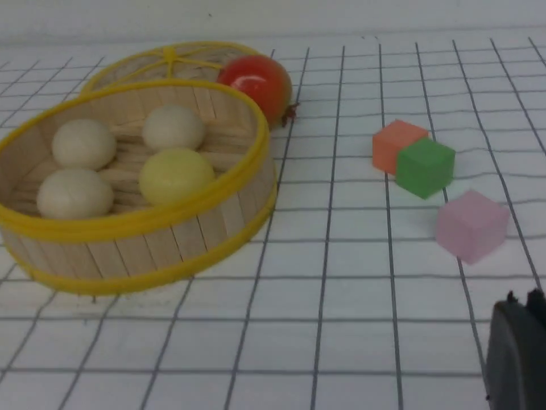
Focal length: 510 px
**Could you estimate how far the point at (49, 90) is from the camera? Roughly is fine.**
Close to 71 cm.

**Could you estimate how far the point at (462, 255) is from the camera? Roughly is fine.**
Close to 36 cm.

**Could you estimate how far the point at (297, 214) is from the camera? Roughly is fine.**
Close to 43 cm.

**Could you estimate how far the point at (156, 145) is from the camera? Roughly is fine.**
Close to 46 cm.

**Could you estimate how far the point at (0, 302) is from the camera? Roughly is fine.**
Close to 39 cm.

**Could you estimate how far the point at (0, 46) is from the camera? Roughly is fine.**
Close to 87 cm.

